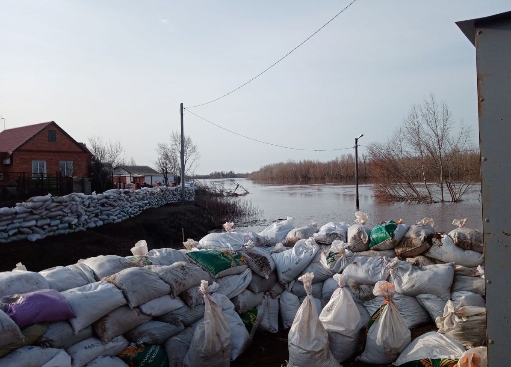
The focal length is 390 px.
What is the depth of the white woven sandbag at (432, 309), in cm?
343.8
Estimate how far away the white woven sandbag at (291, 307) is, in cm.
394.5
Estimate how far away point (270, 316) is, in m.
3.861
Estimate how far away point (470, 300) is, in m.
3.309
